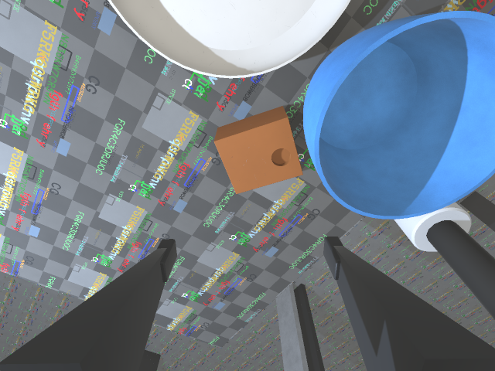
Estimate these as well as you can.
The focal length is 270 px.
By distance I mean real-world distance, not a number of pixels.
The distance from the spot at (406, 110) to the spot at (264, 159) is 19.5cm.
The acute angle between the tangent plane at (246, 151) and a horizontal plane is 0°.
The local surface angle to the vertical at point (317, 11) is 65°.
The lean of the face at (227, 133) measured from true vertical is 1°.
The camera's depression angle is 60°.
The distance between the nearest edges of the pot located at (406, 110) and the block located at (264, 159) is 1.3cm.
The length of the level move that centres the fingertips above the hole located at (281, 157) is 5.5cm.
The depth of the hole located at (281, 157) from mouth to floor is 0.7cm.
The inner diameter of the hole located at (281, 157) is 2.3cm.
